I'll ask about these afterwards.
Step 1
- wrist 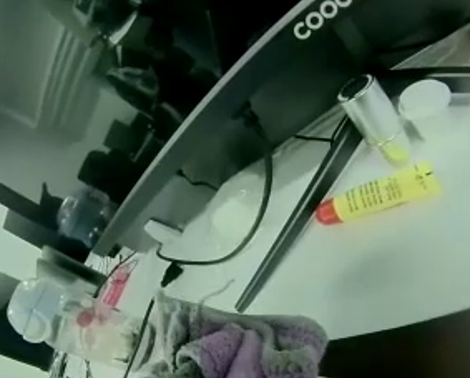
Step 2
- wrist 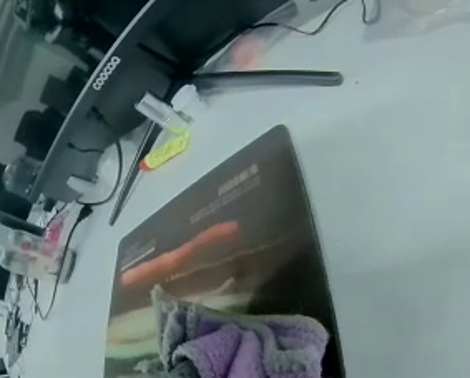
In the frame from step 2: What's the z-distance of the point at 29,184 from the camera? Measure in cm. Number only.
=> 42.8
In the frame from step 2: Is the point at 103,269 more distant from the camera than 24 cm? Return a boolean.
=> True
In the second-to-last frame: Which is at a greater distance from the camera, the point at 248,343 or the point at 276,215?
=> point at 276,215
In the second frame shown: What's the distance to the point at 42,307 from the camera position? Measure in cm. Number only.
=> 50.8
